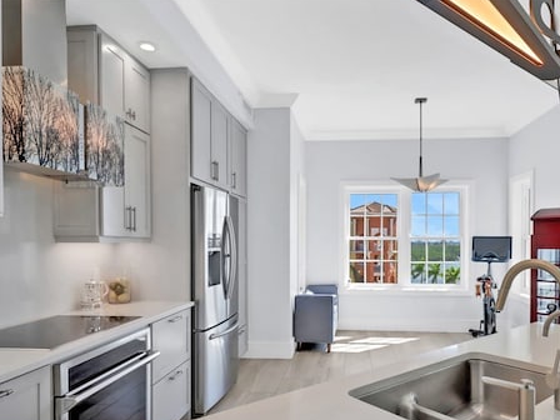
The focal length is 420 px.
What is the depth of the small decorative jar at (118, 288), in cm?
284.2
